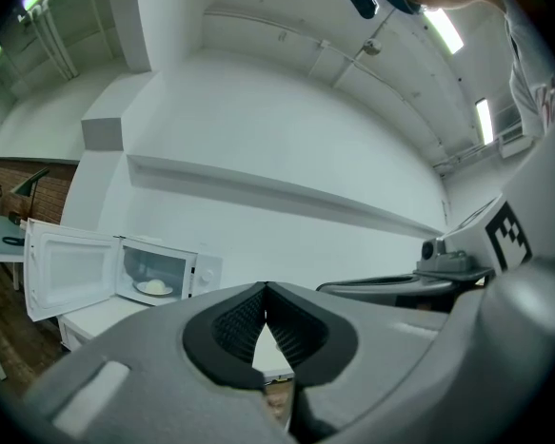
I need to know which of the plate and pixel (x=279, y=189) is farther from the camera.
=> Pixel (x=279, y=189).
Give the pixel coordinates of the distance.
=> I can't see the distance here.
